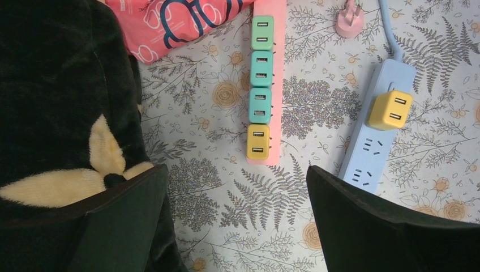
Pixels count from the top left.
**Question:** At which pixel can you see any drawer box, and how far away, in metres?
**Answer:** Not in frame

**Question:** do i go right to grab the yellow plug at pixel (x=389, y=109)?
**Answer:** Yes

